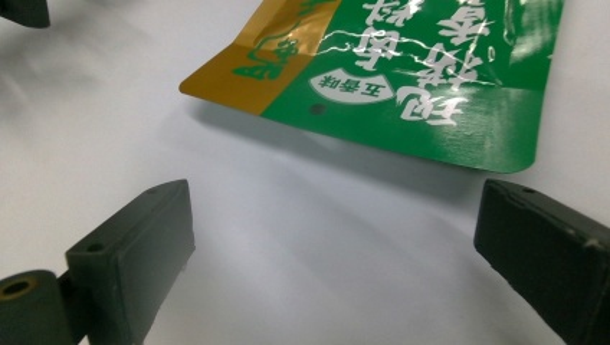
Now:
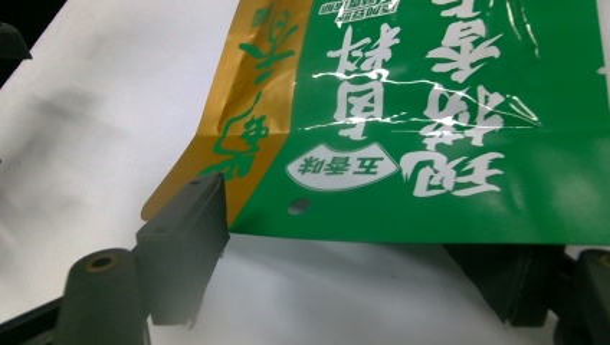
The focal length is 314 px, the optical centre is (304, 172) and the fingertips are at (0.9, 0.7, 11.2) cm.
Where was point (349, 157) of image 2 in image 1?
[360, 81]
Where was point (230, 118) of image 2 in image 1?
[267, 36]
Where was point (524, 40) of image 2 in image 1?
[507, 29]
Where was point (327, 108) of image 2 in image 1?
[350, 43]
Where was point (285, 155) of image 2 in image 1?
[309, 71]
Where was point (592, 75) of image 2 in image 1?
[542, 58]
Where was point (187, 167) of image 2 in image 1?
[222, 64]
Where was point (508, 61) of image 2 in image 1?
[493, 39]
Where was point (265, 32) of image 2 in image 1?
out of view
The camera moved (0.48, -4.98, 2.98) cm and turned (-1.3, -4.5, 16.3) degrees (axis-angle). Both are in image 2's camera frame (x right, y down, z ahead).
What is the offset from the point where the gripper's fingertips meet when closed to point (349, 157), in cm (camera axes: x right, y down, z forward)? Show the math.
Same point in image 1: (360, 81)
Lens distortion: small
Corrected for the turn = (360, 81) rotated by (1.3, 4.5, -16.3) degrees = (356, 56)
Disparity in y = 56 - 157 = -101 px
Pixels from centre = 56 - 172 = -116 px
Depth = (focal length × move down - pixels from centre × move ahead) / disparity = (314 × (-4.98) - (-116) × 2.98) / (-101) = (-1563.72 - (-345.68)) / (-101) = -1218.04 / (-101) = 12.1 cm
Right of the camera = (x - centre x) × depth / focal length = (349 - 304) × 12.1 / 314 = 1.7 cm
Down from the camera = (y - centre y) × depth / focal length = (157 - 172) × 12.1 / 314 = -0.6 cm
From the fingertips = (right, down, depth) - fingertips = (1.7, -0.6, 12.1) - (0.9, 0.7, 11.2) = (0.8, -1.3, 0.9) cm
Between the fingers? maybe
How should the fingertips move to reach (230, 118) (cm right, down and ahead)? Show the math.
Same point in image 1: (267, 36)
Lens distortion: small
Corrected for the turn = (267, 36) rotated by (1.3, 4.5, -16.3) degrees = (254, 42)
Disparity in y = 42 - 118 = -76 px
Pixels from centre = 42 - 172 = -130 px
Depth = (focal length × move down - pixels from centre × move ahead) / disparity = (314 × (-4.98) - (-130) × 2.98) / (-76) = (-1563.72 - (-387.4)) / (-76) = -1176.32 / (-76) = 15.5 cm
Right of the camera = (x - centre x) × depth / focal length = (230 - 304) × 15.5 / 314 = -3.7 cm
Down from the camera = (y - centre y) × depth / focal length = (118 - 172) × 15.5 / 314 = -2.7 cm
From the fingertips = (right, down, depth) - fingertips = (-3.7, -2.7, 15.5) - (0.9, 0.7, 11.2) = (-4.6, -3.4, 4.3) cm
Between the fingers? no
